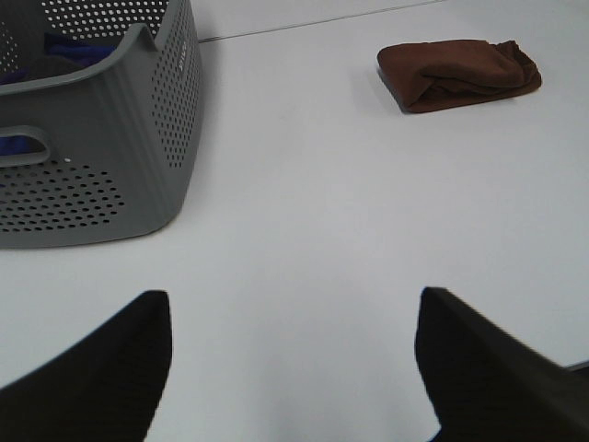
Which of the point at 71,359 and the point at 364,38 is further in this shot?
the point at 364,38

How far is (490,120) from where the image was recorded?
536mm

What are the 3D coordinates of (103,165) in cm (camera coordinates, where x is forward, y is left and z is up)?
(36.6, 15.2, 2.9)

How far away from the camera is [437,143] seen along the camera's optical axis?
51.6 cm

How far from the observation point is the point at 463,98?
0.56 metres

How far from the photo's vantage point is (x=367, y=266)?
0.42 m

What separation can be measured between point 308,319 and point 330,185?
0.15m

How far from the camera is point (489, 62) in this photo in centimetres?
54.7

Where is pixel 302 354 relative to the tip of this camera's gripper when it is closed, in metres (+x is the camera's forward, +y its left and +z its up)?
(0.244, -0.008, -0.092)

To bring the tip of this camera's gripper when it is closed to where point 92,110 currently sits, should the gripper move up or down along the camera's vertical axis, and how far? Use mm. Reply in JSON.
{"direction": "up", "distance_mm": 96}

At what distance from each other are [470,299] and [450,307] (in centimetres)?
31.3

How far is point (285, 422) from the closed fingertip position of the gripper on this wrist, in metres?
0.25

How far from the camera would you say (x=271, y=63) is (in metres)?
0.64

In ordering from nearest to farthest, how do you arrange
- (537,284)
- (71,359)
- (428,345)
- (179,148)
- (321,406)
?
(71,359) < (428,345) < (321,406) < (537,284) < (179,148)

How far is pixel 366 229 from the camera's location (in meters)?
0.44

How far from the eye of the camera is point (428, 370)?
0.371 feet

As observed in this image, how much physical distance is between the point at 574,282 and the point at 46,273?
1.558ft

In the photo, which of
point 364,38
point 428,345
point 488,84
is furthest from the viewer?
point 364,38

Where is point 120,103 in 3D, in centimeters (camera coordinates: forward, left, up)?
(33.6, 12.7, 7.2)

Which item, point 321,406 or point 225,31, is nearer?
point 321,406

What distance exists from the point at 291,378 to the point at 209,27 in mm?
562

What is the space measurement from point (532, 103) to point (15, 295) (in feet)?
1.95

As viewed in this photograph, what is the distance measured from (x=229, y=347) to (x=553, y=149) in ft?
1.31

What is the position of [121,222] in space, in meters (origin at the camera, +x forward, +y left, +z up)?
(0.423, 0.159, -0.020)

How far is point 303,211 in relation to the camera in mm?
462

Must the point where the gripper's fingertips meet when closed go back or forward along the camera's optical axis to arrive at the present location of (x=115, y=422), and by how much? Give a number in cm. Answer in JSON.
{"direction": "back", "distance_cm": 3.4}

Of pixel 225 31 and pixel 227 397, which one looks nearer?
pixel 227 397
